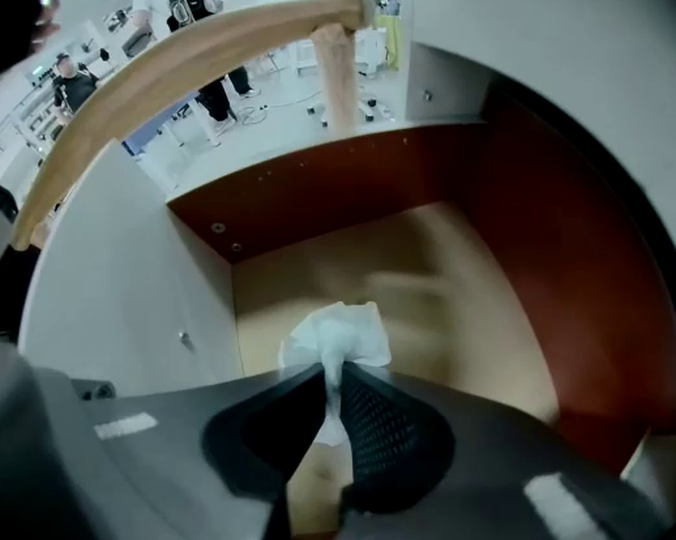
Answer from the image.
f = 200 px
> Pixel x=242, y=270 and the open drawer at x=345, y=184: distance in centimetres? Answer in JSON.
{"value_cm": 13.8}
> How far is the open drawer at x=345, y=184 from me, looking through this camera in centimetres? Answer in JSON.
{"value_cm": 15.8}
> Give an estimate of the distance between pixel x=259, y=255 and pixel x=418, y=209. (in centimetres) Answer in JSON.
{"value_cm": 18.2}
> distance from camera to pixel x=339, y=157 in centimetres? Answer in JSON.
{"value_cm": 13.5}
> what depth is pixel x=418, y=209 at
(in centimetres) Answer in JSON.
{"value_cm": 20.5}
> How much farther from the viewer is pixel x=256, y=261 than pixel x=362, y=145 in centimetres? Answer in JSON.
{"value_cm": 7.2}
> So how far away from us is pixel x=259, y=255 in this picture in centimetres? Answer in JSON.
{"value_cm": 20.4}
